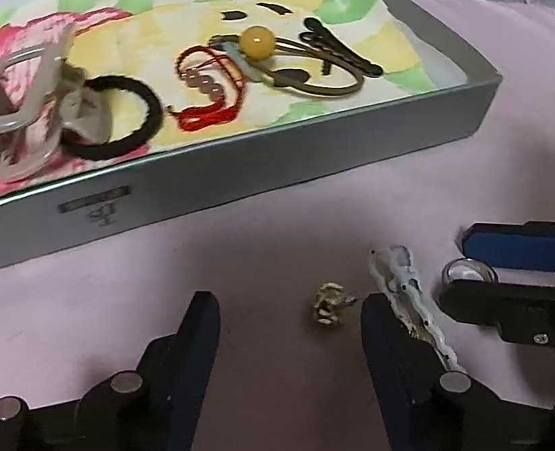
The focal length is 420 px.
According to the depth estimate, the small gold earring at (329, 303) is 13.0 cm from the camera.
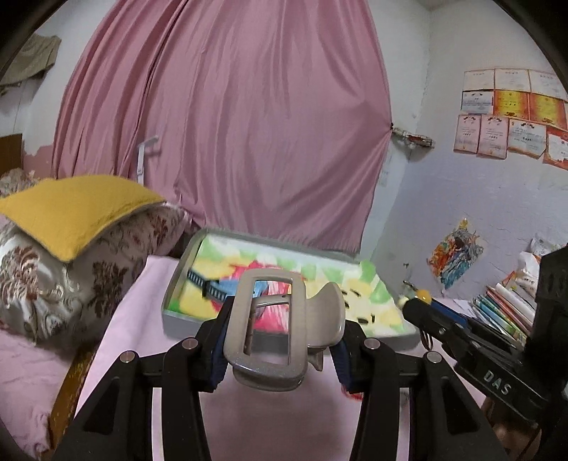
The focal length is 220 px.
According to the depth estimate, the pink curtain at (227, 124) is 113.9 cm from the camera.
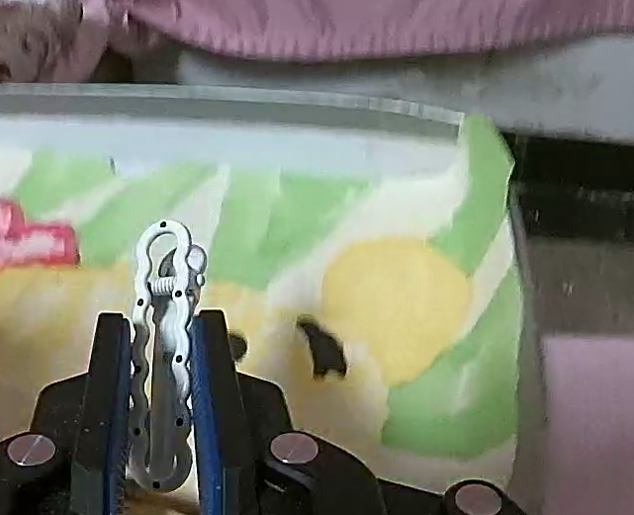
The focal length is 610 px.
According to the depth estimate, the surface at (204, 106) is 25.0 cm from the camera.
